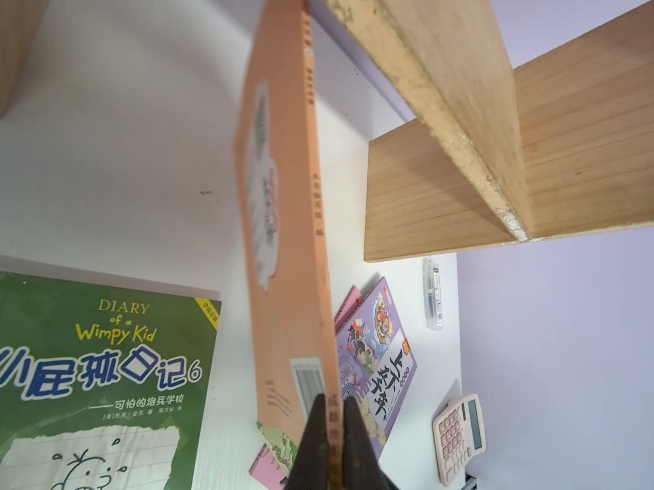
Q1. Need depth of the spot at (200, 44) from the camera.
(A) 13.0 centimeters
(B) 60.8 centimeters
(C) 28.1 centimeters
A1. (C) 28.1 centimeters

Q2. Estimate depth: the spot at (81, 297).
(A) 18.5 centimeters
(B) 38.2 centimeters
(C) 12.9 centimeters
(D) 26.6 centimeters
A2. (A) 18.5 centimeters

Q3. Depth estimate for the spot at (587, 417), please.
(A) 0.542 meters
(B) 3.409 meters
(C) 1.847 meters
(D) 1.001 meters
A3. (A) 0.542 meters

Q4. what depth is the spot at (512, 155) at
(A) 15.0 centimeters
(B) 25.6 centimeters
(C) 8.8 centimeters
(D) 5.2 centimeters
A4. (B) 25.6 centimeters

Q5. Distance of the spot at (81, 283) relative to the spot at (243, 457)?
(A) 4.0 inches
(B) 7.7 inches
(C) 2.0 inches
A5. (B) 7.7 inches

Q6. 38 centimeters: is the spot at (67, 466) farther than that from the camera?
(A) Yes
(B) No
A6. (B) No

